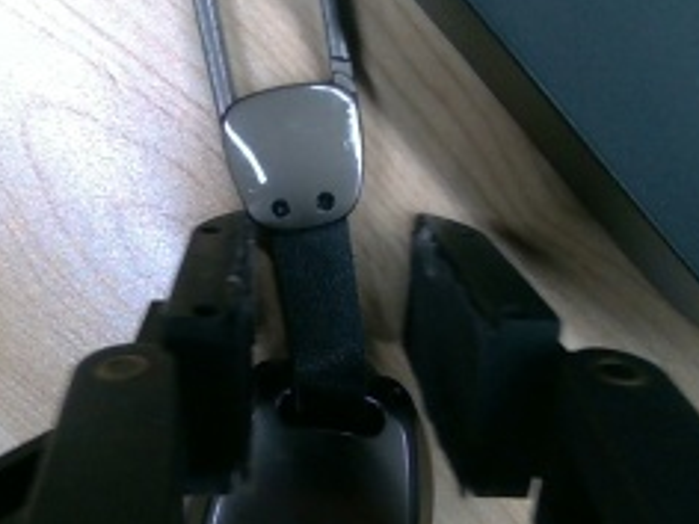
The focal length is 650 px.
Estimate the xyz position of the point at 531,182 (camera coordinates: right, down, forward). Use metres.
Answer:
(0.029, -0.013, 0.106)

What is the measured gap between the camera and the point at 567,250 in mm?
109

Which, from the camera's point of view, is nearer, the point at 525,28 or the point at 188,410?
the point at 188,410

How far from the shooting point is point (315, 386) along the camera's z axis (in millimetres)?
89

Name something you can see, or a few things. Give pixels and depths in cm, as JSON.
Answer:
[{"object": "key fob", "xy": [306, 259], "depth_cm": 8.7}]

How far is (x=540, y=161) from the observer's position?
4.13 inches

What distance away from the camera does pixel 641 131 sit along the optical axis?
0.103 meters

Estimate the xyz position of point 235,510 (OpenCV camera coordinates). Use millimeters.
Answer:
(-16, 34, 87)

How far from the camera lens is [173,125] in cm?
10.0

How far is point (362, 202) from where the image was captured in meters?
0.105

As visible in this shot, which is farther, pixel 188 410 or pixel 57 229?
pixel 57 229

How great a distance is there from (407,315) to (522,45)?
44mm

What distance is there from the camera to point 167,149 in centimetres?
10.1

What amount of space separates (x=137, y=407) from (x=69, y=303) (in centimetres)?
5.5

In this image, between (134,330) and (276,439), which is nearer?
(276,439)

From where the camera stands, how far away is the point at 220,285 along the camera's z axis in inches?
2.95

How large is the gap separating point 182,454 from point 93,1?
0.233ft

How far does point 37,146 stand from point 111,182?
13mm
